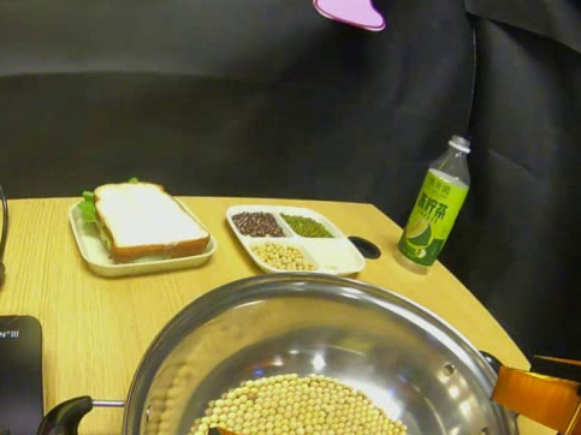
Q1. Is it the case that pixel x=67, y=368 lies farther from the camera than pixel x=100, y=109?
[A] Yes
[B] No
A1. B

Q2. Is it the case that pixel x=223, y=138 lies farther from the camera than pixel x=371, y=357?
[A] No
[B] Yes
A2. B

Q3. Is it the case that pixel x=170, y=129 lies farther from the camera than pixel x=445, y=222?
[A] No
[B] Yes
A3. B

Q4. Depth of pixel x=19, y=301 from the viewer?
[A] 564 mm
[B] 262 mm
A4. B

